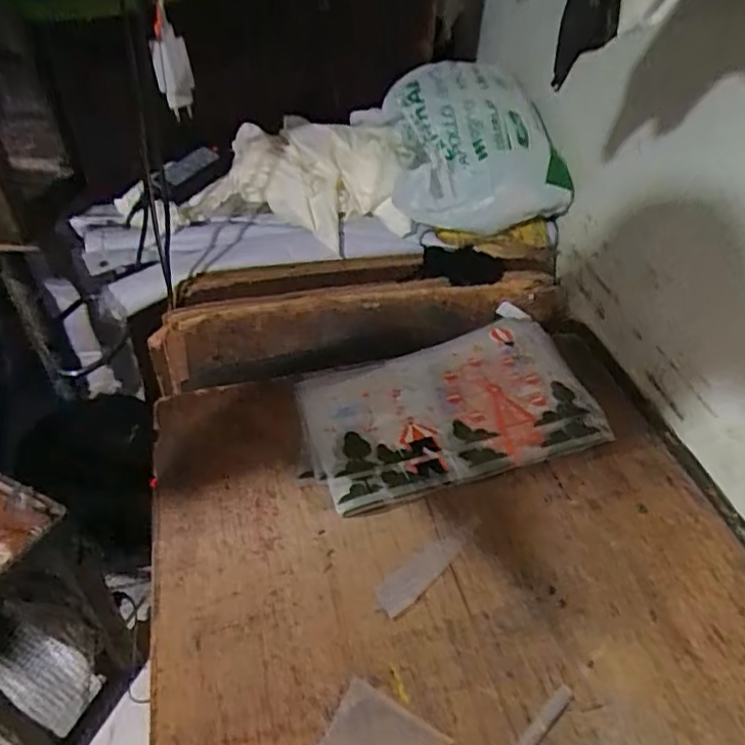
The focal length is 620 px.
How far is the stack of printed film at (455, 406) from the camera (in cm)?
80.8
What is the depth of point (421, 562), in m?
0.635
